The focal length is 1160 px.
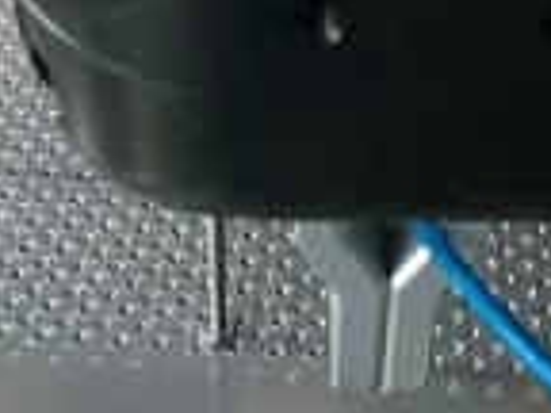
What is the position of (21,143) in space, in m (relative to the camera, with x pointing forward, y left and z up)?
(0.692, 0.150, 0.037)

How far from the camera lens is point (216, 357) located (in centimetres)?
57.9

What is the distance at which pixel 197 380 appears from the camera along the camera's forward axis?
1.864 feet

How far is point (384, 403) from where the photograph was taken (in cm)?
56.1

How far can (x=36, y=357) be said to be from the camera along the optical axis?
0.577 metres

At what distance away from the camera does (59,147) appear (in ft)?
2.264

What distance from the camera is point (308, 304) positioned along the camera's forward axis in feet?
1.990

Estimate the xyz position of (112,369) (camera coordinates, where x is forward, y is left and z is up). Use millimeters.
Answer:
(572, 81, -81)

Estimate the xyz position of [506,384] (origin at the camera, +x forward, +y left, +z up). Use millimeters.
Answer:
(570, -115, -88)

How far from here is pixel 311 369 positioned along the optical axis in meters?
0.574

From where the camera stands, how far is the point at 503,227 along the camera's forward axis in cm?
64.8

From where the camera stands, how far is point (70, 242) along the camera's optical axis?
0.635 m
